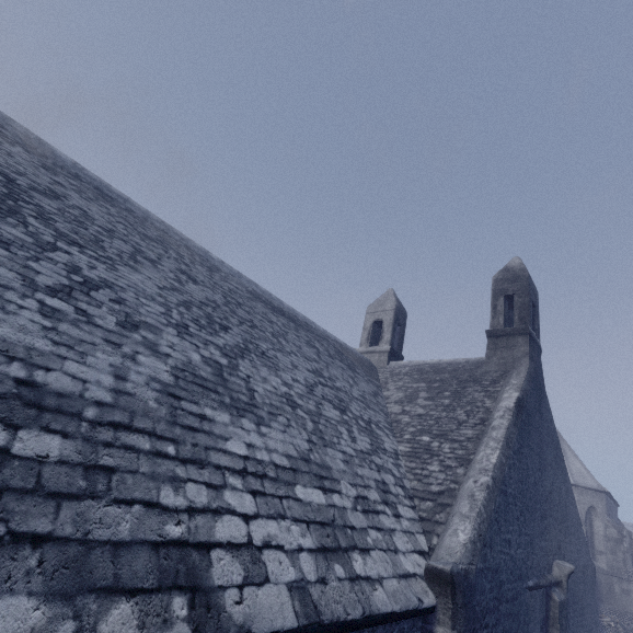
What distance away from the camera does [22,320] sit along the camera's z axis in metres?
3.35

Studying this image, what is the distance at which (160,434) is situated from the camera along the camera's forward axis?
11.2 feet

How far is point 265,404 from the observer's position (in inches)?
212

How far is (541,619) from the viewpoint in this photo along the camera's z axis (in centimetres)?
825

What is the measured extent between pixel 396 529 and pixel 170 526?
12.4ft

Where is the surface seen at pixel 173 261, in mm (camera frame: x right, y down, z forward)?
(-3095, -1185, 7801)

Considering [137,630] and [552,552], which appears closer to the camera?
[137,630]

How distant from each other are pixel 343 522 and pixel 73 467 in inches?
124

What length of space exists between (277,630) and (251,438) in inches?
80.0

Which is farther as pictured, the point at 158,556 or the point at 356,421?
the point at 356,421

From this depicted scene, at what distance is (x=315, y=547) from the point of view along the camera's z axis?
12.1 ft

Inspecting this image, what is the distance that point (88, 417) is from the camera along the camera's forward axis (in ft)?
9.88

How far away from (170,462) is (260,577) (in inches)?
49.5

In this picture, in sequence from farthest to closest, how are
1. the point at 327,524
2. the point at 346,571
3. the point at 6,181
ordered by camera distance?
the point at 6,181 > the point at 327,524 > the point at 346,571

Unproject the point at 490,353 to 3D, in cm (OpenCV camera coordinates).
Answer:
(584, 126, 1150)

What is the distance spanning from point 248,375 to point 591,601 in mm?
15464

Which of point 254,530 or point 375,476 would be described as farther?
point 375,476

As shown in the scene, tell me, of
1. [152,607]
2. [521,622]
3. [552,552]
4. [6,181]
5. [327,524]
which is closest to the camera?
[152,607]

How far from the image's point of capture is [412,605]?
13.2ft

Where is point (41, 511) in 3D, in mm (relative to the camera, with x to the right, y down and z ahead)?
(-1714, 1227, 2234)

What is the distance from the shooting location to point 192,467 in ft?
11.1

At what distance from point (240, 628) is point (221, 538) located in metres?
0.66

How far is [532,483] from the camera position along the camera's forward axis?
879 cm
